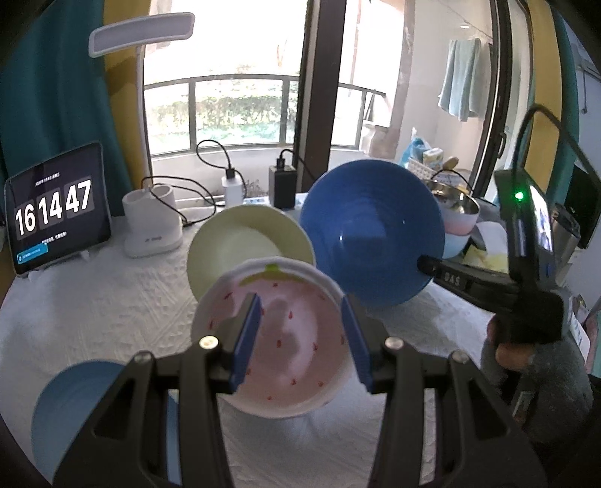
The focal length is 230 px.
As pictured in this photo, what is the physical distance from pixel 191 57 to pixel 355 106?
60.90 inches

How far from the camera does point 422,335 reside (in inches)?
8.72

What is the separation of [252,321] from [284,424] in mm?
122

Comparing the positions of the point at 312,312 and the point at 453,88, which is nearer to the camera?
the point at 312,312

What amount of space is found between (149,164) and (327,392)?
438 mm

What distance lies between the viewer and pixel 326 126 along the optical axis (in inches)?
18.33

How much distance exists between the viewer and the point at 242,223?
20.7 cm

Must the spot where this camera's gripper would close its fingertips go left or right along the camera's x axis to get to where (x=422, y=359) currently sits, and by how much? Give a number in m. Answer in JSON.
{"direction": "right", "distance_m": 0.049}

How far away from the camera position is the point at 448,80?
1.188 m

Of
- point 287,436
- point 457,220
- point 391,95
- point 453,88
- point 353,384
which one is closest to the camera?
point 287,436

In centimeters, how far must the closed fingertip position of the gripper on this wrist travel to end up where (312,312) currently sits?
7.0

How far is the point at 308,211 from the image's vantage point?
27.6 cm

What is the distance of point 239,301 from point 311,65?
0.469m

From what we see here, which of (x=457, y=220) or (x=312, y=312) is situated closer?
(x=312, y=312)

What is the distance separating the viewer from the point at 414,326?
0.232 meters

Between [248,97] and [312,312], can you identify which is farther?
[248,97]

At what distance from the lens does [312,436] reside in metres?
0.136

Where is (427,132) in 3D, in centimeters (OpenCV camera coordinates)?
(139.1, -118.2, 199.6)

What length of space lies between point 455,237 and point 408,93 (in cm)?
221.7

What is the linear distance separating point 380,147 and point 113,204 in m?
2.212

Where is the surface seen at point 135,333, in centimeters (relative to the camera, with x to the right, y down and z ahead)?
(-17.7, 10.0, 18.8)

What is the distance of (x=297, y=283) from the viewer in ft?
0.610

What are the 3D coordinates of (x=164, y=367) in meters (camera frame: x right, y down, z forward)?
(-0.051, 0.048, 0.067)

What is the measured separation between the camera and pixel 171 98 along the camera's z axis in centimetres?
129.0

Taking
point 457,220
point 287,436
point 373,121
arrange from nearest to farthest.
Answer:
1. point 287,436
2. point 457,220
3. point 373,121

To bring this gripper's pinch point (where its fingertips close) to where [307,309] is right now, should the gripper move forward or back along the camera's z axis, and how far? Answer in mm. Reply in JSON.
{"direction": "forward", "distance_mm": 66}

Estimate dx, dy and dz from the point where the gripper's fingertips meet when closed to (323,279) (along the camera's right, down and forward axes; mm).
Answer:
(18, -7, 37)
